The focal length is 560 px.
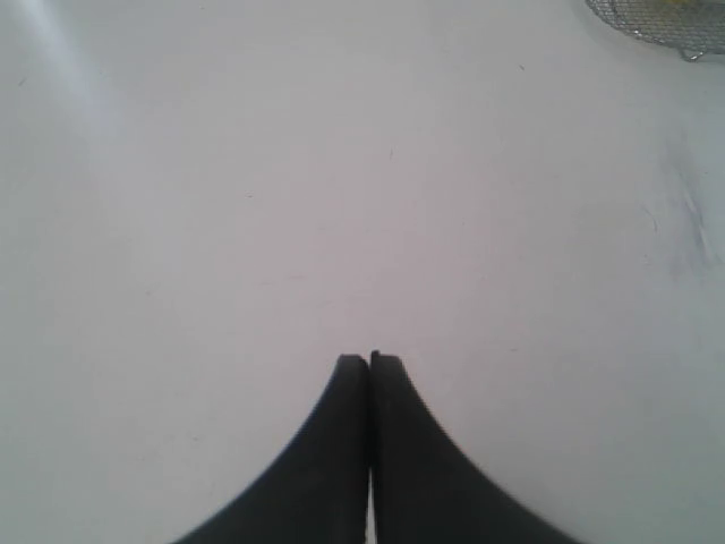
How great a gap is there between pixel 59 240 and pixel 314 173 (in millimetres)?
143

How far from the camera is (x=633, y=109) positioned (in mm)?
343

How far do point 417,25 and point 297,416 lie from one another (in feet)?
1.043

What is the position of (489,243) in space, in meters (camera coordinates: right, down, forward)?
(0.065, -0.002, 0.281)

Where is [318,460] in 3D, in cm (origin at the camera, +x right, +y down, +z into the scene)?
(-0.6, 2.9, 7.7)

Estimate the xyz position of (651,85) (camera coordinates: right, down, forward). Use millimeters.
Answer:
(185, -102, 357)

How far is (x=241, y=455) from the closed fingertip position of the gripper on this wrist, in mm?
122

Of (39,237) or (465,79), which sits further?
(465,79)

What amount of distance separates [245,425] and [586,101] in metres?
0.278

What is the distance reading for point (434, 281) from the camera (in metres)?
0.268

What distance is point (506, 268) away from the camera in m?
0.270

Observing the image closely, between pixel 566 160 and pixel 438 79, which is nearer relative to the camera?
pixel 566 160

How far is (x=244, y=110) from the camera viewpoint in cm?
37.4

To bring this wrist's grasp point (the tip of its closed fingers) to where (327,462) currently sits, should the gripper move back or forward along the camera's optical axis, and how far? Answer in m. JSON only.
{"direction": "back", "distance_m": 0.043}

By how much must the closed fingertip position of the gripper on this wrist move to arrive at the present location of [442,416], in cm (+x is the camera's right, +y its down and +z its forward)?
(3.1, 3.6, 10.4)

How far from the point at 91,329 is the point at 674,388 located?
0.256 meters

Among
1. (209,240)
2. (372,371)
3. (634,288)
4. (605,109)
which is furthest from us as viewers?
(605,109)

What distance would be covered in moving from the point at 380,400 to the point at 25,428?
0.676 ft

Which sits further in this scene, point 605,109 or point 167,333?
point 605,109

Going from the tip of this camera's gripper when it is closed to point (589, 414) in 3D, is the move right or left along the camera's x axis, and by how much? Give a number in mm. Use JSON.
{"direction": "right", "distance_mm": 88}

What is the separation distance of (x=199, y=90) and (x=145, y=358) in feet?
0.707

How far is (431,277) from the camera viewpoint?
270mm

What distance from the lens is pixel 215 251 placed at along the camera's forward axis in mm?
292

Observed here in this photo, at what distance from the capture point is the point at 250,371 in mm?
244

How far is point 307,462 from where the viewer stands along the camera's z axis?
3.00 inches

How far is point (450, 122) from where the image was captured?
1.142 ft

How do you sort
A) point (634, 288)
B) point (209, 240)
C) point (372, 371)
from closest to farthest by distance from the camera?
1. point (372, 371)
2. point (634, 288)
3. point (209, 240)
